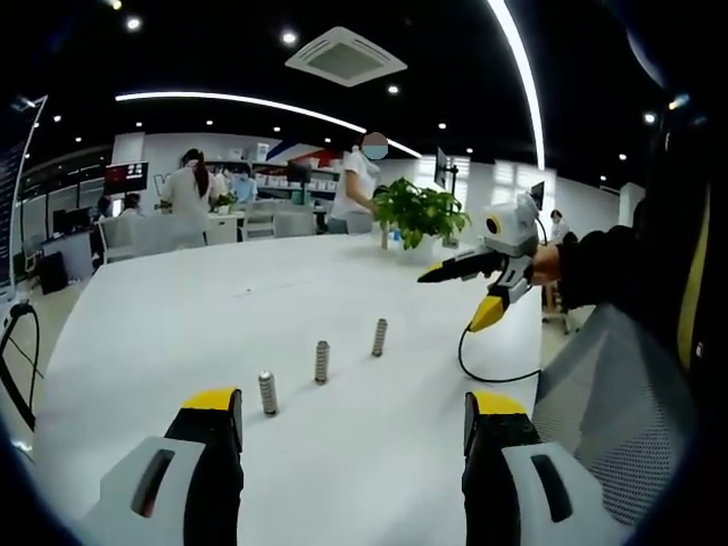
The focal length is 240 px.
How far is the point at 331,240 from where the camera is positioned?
128.7 cm

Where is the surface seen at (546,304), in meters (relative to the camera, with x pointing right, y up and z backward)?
(2.627, -0.305, -2.602)

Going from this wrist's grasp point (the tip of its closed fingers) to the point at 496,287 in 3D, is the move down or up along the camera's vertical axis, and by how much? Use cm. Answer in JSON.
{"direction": "up", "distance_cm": 5.3}

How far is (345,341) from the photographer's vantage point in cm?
37.7

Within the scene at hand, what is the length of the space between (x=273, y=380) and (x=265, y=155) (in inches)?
221.34

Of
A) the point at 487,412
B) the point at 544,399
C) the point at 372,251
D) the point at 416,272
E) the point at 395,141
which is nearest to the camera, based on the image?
the point at 487,412

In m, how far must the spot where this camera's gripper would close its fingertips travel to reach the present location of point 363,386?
0.182

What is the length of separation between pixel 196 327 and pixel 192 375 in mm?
135

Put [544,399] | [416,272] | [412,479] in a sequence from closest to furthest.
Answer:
[412,479] → [544,399] → [416,272]

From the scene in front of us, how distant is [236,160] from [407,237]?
514.7cm

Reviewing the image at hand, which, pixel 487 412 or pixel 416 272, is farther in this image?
pixel 416 272

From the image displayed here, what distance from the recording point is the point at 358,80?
6.796 feet

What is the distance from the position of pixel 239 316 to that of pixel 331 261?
483mm

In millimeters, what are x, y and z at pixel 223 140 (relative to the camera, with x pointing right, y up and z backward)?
(-3117, 3280, -4211)

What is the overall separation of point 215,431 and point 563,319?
12.515ft

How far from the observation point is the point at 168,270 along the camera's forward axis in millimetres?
594

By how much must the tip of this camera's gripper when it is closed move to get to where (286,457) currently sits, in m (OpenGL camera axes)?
(-0.070, -0.103, -0.055)

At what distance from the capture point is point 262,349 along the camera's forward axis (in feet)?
1.075

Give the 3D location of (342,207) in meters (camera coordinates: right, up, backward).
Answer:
(-0.110, 0.531, -1.651)

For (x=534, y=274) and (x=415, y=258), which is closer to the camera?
(x=534, y=274)

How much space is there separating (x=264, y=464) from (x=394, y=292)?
0.505 metres

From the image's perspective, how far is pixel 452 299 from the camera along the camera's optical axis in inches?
23.89

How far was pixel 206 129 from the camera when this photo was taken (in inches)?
150.74

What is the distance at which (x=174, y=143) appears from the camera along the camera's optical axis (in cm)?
349.1

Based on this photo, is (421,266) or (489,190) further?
(489,190)

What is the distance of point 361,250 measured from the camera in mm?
1098

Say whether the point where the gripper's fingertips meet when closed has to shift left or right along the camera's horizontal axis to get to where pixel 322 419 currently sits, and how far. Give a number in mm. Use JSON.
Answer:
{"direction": "left", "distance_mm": 42}
